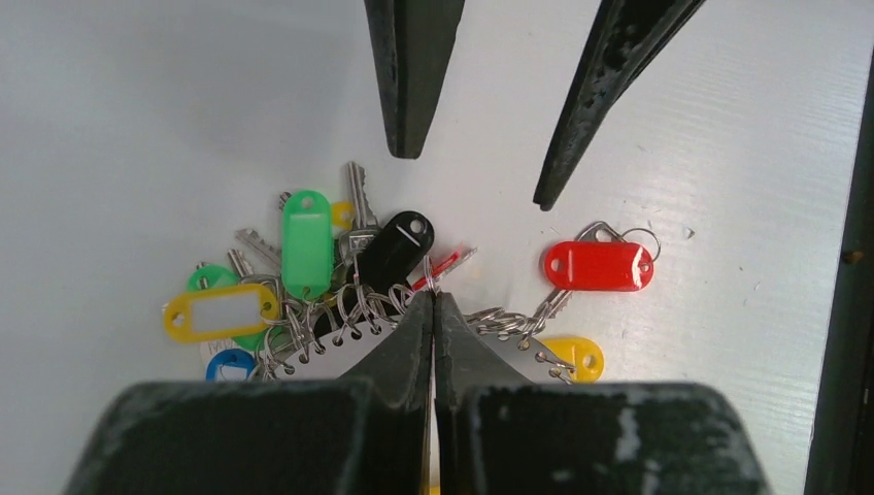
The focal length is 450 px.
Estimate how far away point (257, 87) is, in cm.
21.6
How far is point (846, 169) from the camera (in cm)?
21.1
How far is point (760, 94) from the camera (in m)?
0.215
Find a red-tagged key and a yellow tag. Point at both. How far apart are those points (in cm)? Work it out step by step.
Red-tagged key: pixel (583, 265), depth ≈ 19.9 cm
Yellow tag: pixel (213, 314), depth ≈ 19.4 cm
Difference in the image plane ≈ 16.5 cm
Depth difference = 19.9 - 19.4 = 0.5 cm
Straight-line distance = √(difference in the image plane² + depth difference²) = √(16.5² + 0.5²) = 16.5 cm
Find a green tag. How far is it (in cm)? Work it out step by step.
Pixel: (307, 241)
Edge pixels: (307, 191), (307, 298)
Apparent size = 298 - 191 = 107 px
Real size ≈ 4.8 cm
Depth = focal length · real size / apparent size = 450 · 4.8 / 107 = 20.2 cm
